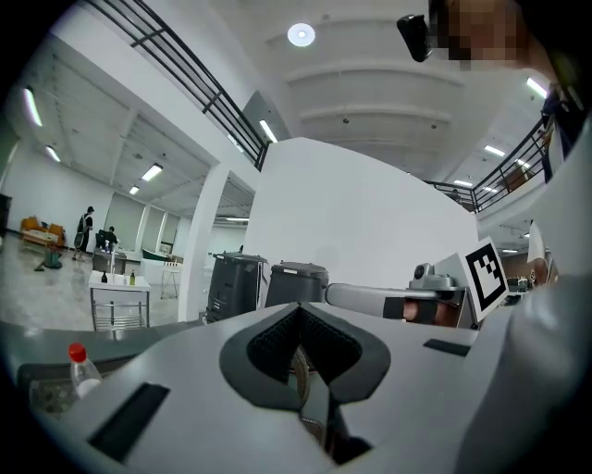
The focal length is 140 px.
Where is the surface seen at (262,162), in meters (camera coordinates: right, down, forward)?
(-0.778, -1.641, 2.817)

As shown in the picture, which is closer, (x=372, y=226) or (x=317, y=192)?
(x=372, y=226)

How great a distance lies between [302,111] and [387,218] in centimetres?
485.1

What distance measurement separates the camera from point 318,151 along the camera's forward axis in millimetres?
2329

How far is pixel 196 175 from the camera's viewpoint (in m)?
2.46

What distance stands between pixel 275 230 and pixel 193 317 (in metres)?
1.79

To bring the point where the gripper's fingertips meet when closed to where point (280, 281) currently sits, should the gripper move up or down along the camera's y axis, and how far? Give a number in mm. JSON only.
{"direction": "down", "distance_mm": 367}

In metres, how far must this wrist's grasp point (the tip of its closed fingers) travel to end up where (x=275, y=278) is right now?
1.25

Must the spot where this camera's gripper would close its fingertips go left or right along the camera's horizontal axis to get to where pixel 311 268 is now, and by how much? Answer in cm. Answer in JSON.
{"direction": "right", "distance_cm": 12.5}

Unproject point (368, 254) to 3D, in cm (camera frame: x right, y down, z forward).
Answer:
(93.5, 22.8, 171.6)

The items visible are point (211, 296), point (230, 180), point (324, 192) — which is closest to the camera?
point (211, 296)

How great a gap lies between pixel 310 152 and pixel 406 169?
5792 millimetres

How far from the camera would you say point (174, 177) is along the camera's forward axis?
249.3cm

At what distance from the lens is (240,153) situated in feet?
6.72

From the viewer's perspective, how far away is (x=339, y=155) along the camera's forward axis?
217.9cm

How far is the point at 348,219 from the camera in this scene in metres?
1.90

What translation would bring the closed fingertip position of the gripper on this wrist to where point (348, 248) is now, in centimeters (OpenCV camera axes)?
(67.7, 10.5, 170.9)

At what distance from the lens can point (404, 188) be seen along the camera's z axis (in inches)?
67.88

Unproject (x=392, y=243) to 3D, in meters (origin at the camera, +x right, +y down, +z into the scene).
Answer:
(1.260, 0.082, 1.644)

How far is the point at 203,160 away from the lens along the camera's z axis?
78.31 inches

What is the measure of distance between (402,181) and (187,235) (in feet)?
22.18

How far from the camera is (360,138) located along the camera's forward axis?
4.50 m

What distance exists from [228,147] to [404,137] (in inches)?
232.30

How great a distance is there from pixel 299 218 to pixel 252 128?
7.126ft

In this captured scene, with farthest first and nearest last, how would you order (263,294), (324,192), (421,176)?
(421,176) → (324,192) → (263,294)

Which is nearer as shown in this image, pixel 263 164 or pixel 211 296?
pixel 211 296

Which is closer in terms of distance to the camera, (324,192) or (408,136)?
(324,192)
